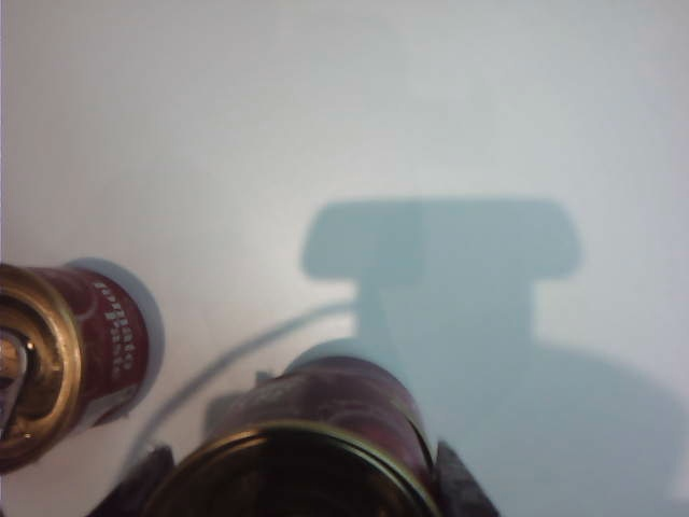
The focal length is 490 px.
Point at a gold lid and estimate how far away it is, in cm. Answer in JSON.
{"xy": [34, 311], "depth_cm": 12.5}
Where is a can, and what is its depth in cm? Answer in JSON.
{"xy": [78, 325], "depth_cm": 12.7}
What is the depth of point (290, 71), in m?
0.159
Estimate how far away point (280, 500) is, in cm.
7.8
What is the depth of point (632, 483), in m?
0.146
